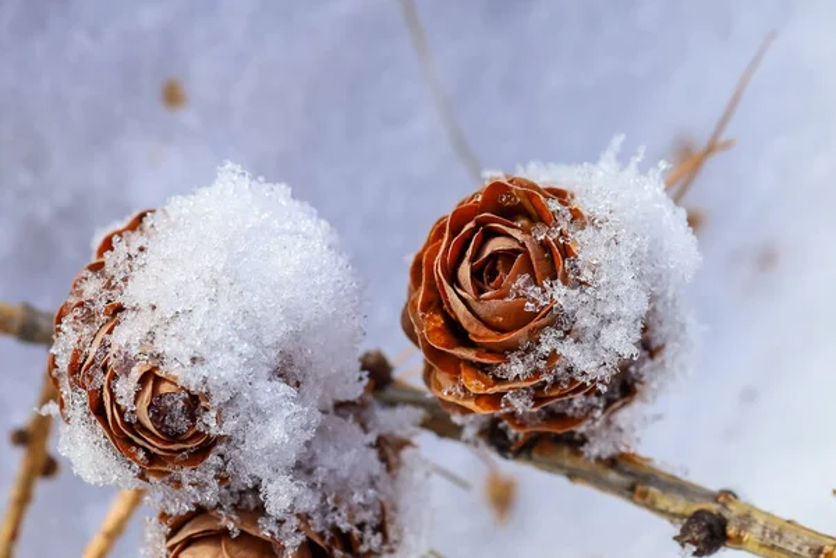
The picture puts point (392, 435) at a depth of 12.2 cm.
The estimated distance from point (392, 435) to the small pine cone at (103, 370) is 3.4 cm.
The small pine cone at (103, 370) lies at roughly 9.9 cm from the camera.
The distance from the camera to point (170, 406) comes out to 9.7 cm.
Point (170, 406) and point (297, 246) sit about 1.9 cm from each other.
